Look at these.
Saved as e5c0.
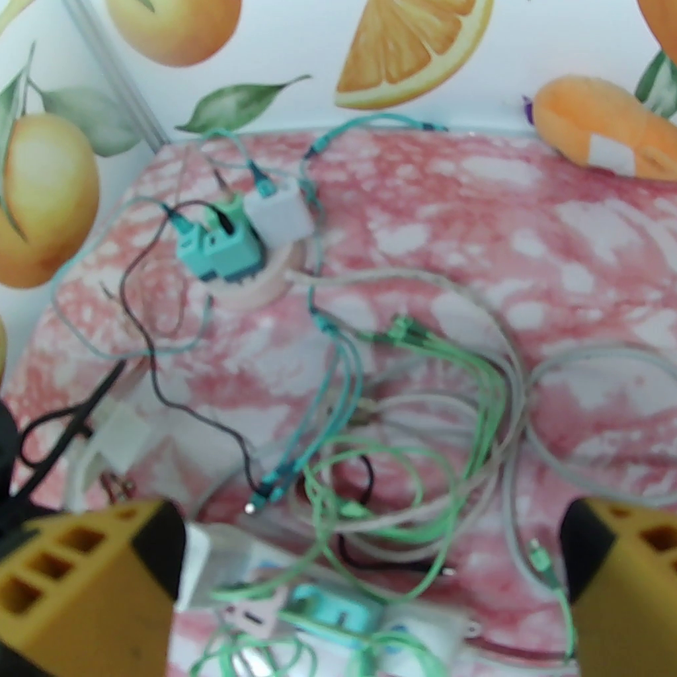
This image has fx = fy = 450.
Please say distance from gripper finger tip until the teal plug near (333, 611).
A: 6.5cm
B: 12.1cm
B

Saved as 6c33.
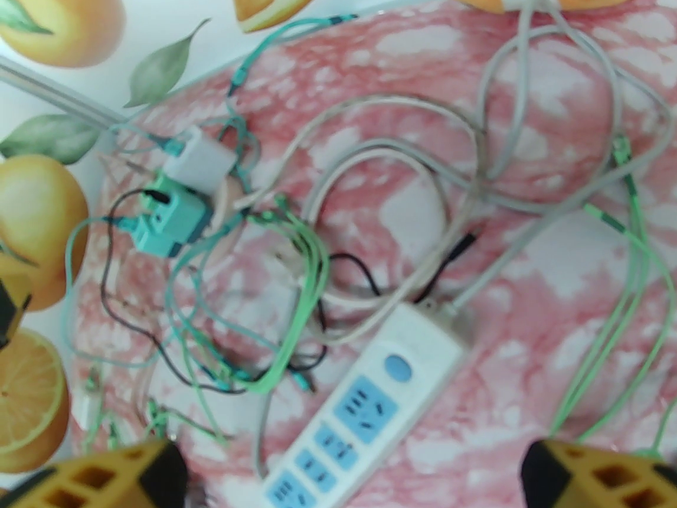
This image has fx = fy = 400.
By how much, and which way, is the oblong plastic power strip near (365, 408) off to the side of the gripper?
right: 0.5cm

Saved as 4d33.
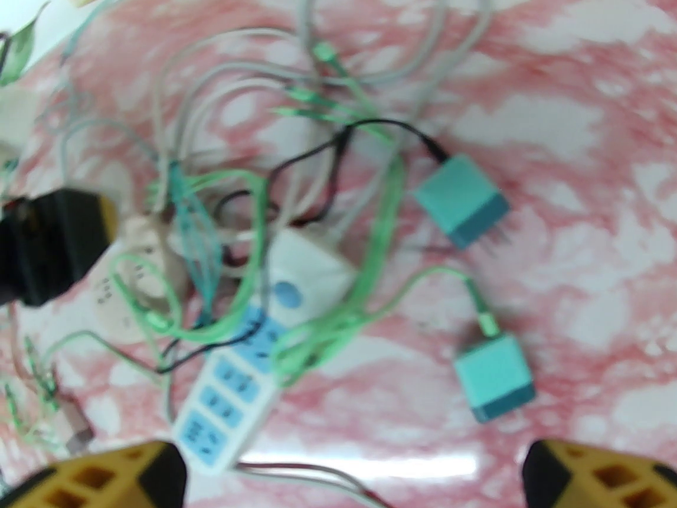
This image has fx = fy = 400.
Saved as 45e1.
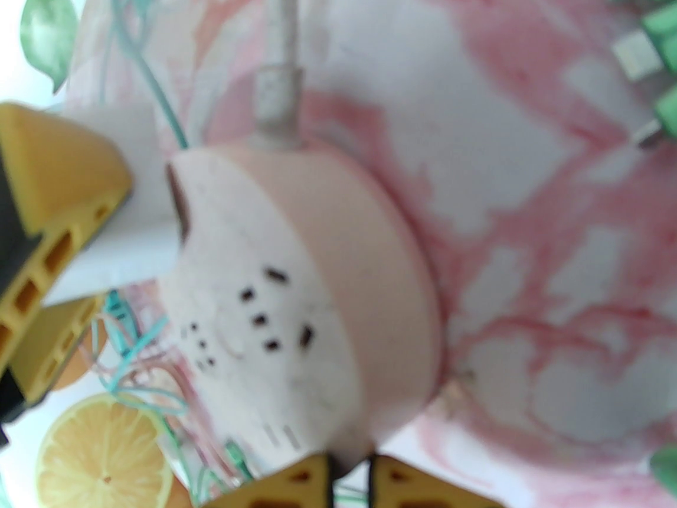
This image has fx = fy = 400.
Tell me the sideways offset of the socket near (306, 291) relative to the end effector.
left: 1.1cm

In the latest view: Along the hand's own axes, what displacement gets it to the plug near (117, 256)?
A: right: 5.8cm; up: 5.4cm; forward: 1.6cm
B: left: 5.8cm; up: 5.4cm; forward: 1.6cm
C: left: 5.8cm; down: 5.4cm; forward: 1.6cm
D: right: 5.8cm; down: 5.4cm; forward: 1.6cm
B

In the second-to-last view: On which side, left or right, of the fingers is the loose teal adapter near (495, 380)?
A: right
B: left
A

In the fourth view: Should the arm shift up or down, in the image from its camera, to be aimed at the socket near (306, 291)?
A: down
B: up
B

